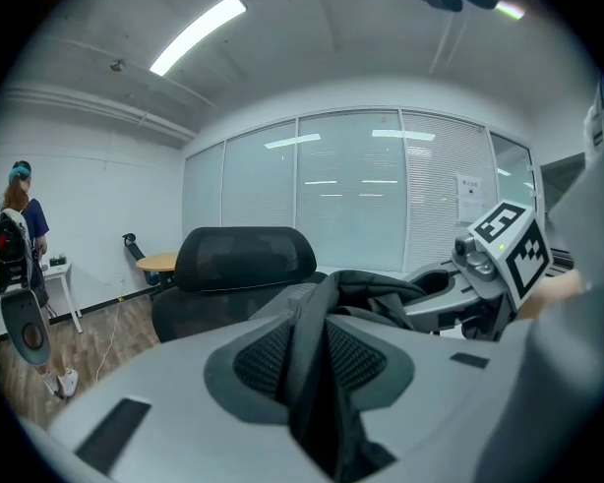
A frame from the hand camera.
Point (x=361, y=222) is at a depth of 1.30 m.
Measured from the camera, the black strap @ (x=318, y=293) is 0.11 m away.
The depth of point (x=287, y=204) is 1.52 m.
Of point (x=402, y=162) and point (x=236, y=162), the one with the larger depth is point (x=236, y=162).
The range from the camera to point (x=207, y=172) is 1.91 m.
The depth of point (x=325, y=185) is 1.37 m.
Measured from the camera, point (x=406, y=294) is 0.13 m away.
The estimated distance from point (x=236, y=162) to the black strap @ (x=318, y=293) is 2.09 m.
